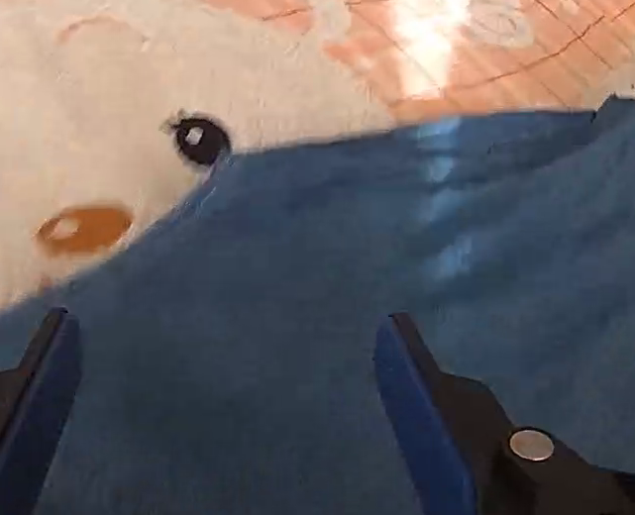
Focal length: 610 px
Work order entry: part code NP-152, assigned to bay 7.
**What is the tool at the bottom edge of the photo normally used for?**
It is used for gripping and picking things up.

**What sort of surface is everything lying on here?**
It is lying on a printed fabric with a cartoon animal face and an orange-pink patterned area.

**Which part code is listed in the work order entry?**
The part code listed is NP-152.

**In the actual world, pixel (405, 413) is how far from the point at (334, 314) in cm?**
~10.8cm

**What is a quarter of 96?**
Twenty-four

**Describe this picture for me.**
A crumpled blue cloth partly covers a printed cartoon animal face, with two gripper jaws reaching in from the bottom.

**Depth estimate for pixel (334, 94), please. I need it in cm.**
~29.1cm

